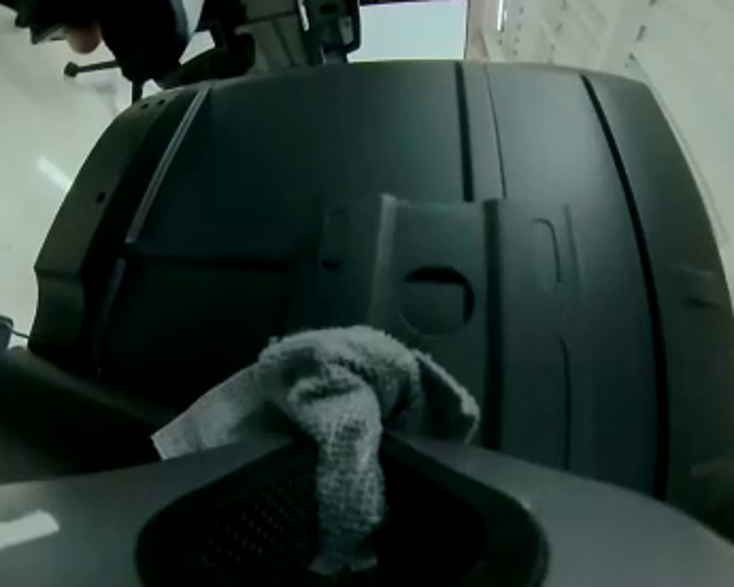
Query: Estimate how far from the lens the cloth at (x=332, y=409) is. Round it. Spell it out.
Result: nine centimetres
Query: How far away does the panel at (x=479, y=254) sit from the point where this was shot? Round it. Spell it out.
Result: thirteen centimetres
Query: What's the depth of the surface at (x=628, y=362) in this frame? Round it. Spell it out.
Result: eighteen centimetres
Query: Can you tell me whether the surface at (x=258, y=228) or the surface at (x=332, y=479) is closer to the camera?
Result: the surface at (x=332, y=479)
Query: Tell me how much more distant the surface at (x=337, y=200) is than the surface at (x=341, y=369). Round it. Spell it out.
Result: five centimetres
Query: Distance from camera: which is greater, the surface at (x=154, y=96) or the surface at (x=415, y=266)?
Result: the surface at (x=154, y=96)
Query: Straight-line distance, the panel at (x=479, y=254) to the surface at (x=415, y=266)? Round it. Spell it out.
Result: three centimetres
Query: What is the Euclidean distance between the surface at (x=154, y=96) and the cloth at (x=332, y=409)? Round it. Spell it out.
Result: forty-six centimetres
